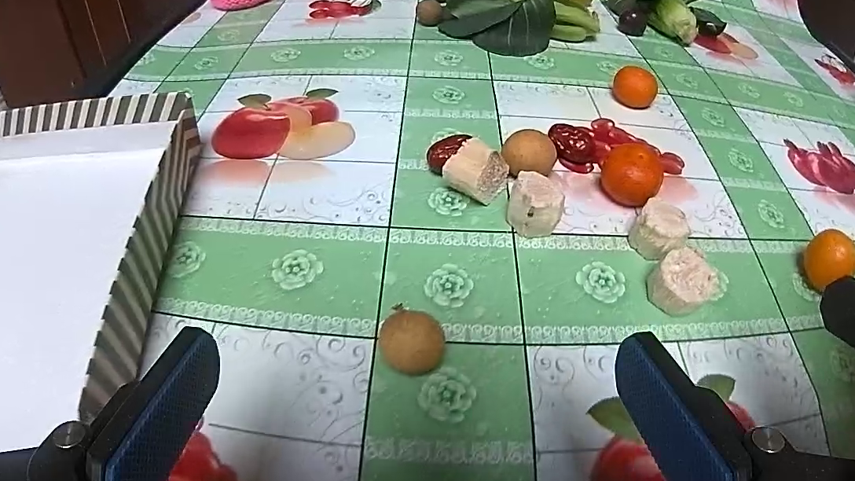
Width-wise, the small tan round fruit at column 411, row 339 comes in at 2.3 cm.
The distance between the lens and the small brown round fruit at column 428, row 9 is 38.1 cm.
The distance between the lens and the small tan round fruit at column 411, row 339 is 16.2 cm.
